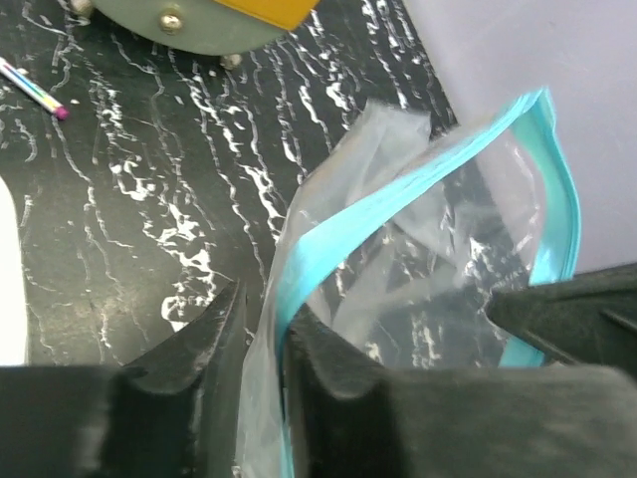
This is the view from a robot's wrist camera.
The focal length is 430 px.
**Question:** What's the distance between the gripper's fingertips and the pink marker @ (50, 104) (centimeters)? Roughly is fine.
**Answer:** 32 centimeters

